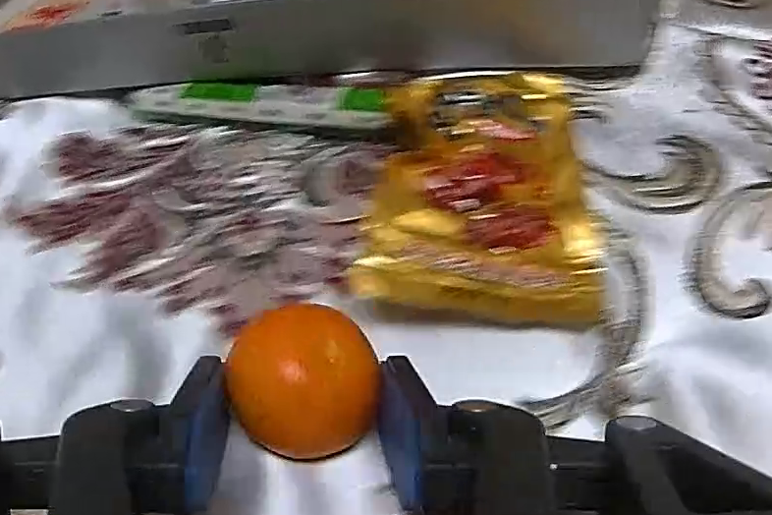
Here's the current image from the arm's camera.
> If the gold wrapper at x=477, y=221 and the small orange at x=303, y=381 were swept rightward together in the camera's view, which of the small orange at x=303, y=381 or the gold wrapper would be at the back, liable to be bumped from behind?
the small orange
> If rows were numbered upward starting from the bottom edge, which of the gold wrapper or the small orange at x=303, y=381 would be in a lower-numbered row?
the small orange
> If you reflected this image in a mirror held along its bottom edge, would the reflection show the small orange at x=303, y=381 to the left or right of the gold wrapper?
left
> Suppose we store range-from-camera for the gold wrapper and the small orange at x=303, y=381. Which gets the minimum of the two ranges, the gold wrapper or the small orange at x=303, y=381?
the small orange
> Would it be a mistake to say the small orange at x=303, y=381 is smaller than the gold wrapper?
no
> To fill a windowsill from end to end, which would you need a greater number of, the gold wrapper or the small orange at x=303, y=381?
the small orange
